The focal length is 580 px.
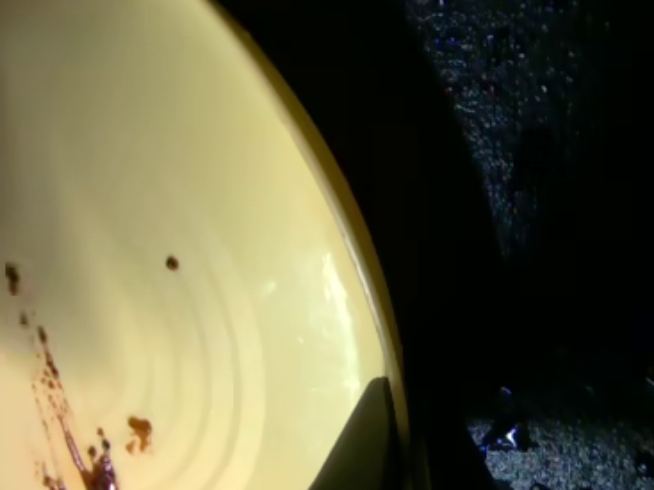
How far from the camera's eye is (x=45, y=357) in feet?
0.449

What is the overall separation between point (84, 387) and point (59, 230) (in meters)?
0.036

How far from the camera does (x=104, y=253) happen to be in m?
0.119

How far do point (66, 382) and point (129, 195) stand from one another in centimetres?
5.1

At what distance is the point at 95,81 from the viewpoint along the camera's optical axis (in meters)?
0.108

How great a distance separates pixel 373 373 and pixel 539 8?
0.197 ft

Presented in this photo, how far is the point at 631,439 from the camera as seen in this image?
83mm

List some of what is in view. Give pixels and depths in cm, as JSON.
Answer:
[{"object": "pale yellow plate", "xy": [102, 147], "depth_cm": 11.1}]

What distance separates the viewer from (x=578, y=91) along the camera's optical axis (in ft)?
0.240

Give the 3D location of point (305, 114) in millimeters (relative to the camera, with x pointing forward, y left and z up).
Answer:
(94, 3, 21)

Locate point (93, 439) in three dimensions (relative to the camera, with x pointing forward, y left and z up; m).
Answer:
(0.137, 0.051, -0.043)

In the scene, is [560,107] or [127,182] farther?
[127,182]

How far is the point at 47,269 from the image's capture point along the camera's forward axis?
0.418ft

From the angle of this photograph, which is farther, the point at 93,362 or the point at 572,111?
the point at 93,362

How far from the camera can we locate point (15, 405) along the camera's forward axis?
0.147m

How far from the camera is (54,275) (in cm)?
12.7

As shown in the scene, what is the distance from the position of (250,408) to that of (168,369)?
20 mm

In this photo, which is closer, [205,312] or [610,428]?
[610,428]
